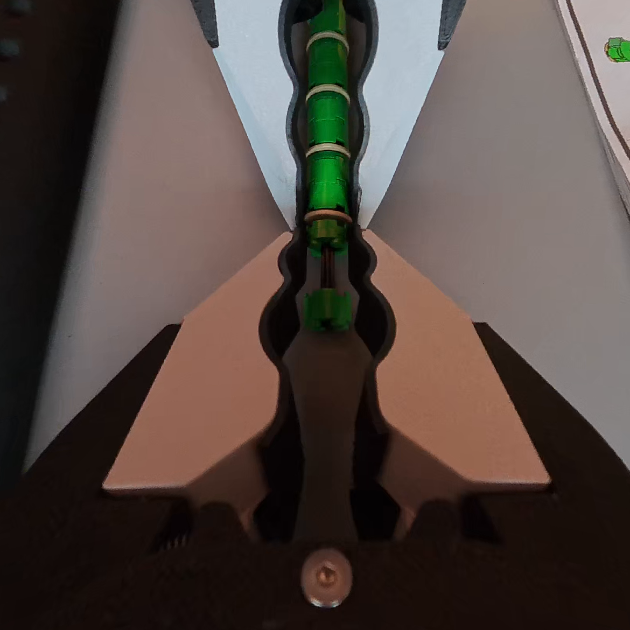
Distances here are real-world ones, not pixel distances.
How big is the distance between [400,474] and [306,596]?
0.025 m

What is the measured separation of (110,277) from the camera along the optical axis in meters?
0.158

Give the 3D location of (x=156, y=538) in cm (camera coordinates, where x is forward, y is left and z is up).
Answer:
(6.2, 2.1, -2.9)

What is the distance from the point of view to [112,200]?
0.165 meters

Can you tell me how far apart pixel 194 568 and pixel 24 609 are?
0.021 m

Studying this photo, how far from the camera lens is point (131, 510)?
65 millimetres

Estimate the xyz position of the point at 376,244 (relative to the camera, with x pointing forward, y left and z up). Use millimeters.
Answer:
(120, -18, 21)

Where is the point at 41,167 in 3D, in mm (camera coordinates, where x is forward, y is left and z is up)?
(152, 96, 53)

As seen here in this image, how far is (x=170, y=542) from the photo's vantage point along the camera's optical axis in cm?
6.4

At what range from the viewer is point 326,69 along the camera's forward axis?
156 mm

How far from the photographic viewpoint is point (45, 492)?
6.7 cm

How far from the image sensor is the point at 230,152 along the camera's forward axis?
0.168m

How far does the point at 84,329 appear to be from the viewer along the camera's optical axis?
15.3cm

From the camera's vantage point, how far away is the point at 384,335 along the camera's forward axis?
0.317ft
